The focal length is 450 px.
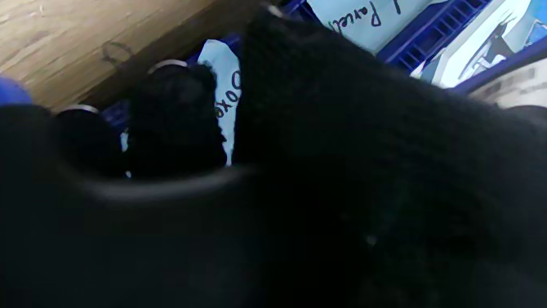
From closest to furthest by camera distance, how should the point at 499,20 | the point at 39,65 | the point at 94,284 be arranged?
the point at 94,284
the point at 39,65
the point at 499,20

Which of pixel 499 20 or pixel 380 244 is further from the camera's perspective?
pixel 499 20

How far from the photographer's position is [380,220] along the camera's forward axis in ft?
0.24

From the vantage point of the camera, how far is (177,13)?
30.8 cm

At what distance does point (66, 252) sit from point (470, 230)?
5.8cm

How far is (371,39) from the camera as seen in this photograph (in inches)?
16.87

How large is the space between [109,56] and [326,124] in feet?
0.81

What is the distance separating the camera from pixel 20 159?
0.222 feet

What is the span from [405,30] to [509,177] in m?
0.40

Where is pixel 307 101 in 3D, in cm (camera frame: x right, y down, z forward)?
(0.6, -1.0, 8.2)

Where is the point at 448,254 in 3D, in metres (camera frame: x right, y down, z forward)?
(0.026, 0.014, 0.069)

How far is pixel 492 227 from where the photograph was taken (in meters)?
0.07

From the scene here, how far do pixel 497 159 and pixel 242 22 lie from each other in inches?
14.21

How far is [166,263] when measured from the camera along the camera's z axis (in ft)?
0.21

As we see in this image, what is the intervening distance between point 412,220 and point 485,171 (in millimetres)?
13

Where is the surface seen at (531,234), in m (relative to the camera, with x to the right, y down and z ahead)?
(0.037, 0.011, 0.068)

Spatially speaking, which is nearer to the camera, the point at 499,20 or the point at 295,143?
the point at 295,143

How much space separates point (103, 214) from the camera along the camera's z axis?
66mm

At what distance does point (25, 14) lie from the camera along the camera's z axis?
8.09 inches

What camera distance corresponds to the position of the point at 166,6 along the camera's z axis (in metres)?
0.29

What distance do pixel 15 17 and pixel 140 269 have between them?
19.2 centimetres

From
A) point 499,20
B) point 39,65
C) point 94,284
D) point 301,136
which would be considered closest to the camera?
point 94,284

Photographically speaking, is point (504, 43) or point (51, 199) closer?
point (51, 199)
